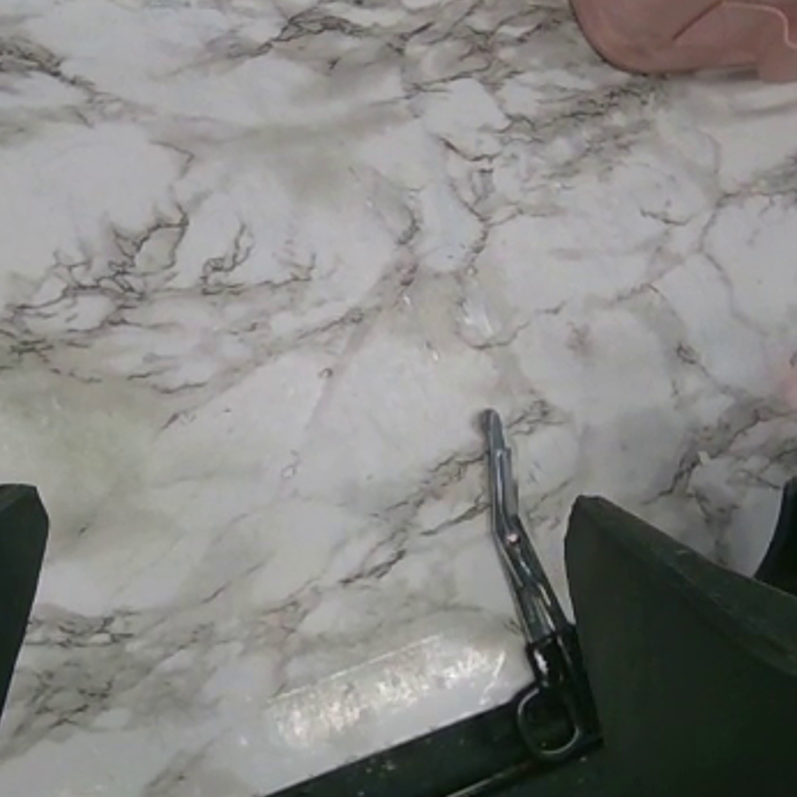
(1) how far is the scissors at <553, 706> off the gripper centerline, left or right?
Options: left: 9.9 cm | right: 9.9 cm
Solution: right: 9.9 cm
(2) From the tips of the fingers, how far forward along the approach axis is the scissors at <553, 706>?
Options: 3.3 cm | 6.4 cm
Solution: 6.4 cm
